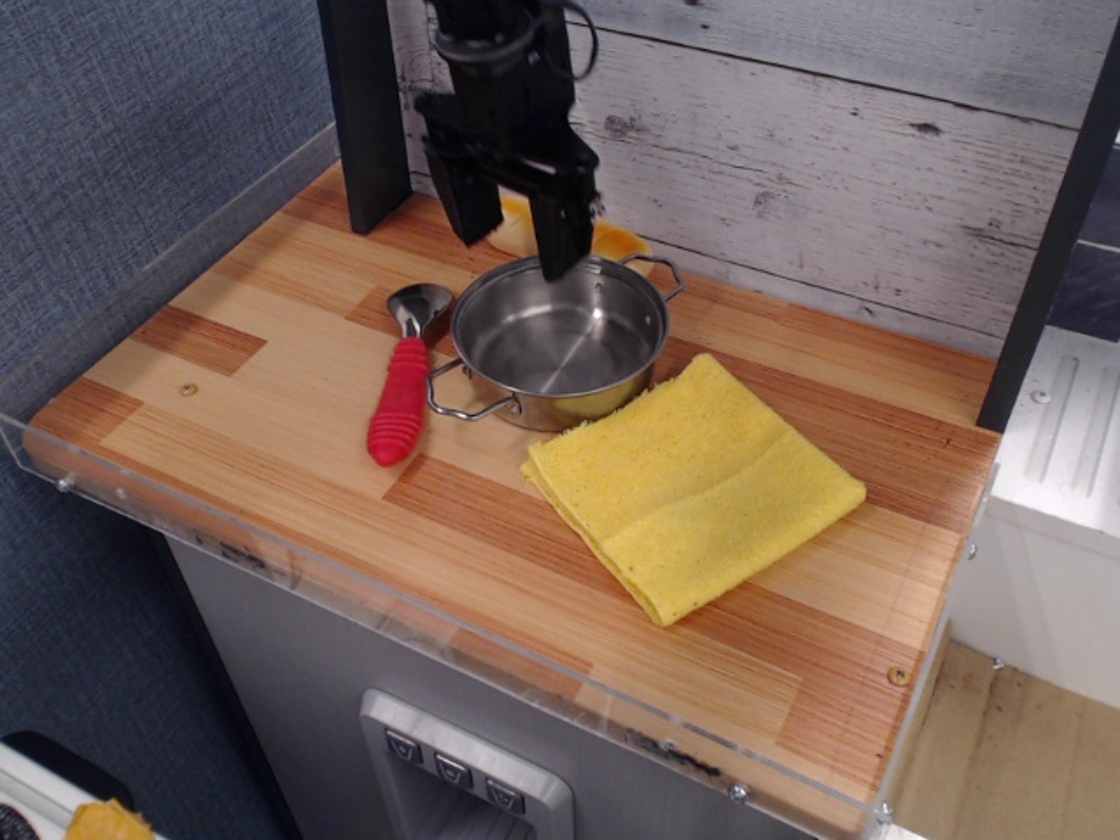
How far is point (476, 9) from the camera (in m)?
0.41
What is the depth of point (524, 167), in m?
0.47
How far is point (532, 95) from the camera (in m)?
0.45
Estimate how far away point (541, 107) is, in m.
0.45
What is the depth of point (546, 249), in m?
0.47
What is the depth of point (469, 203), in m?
0.51
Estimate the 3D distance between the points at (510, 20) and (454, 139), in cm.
8.0
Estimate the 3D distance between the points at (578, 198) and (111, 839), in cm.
29.9
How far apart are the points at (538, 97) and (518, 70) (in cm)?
1.9
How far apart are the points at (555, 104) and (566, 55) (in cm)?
2.1
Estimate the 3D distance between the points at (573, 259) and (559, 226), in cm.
3.6
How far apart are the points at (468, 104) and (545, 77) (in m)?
0.03
